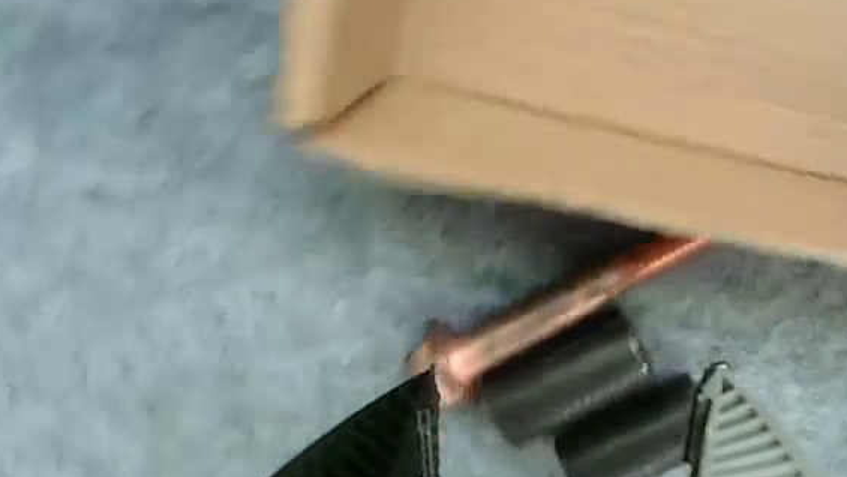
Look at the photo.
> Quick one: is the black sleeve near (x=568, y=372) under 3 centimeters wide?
yes
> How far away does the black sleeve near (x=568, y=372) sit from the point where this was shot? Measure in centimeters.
Somewhere near 14.1 centimeters.
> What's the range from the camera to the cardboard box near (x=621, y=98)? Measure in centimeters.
12.9 centimeters or so.
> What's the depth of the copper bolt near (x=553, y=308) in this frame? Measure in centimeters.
The depth is 14.2 centimeters.
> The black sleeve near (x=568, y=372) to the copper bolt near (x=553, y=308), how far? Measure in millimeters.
Estimated: 14 millimeters.
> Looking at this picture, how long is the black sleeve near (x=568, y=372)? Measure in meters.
Best guess, 0.036 meters.
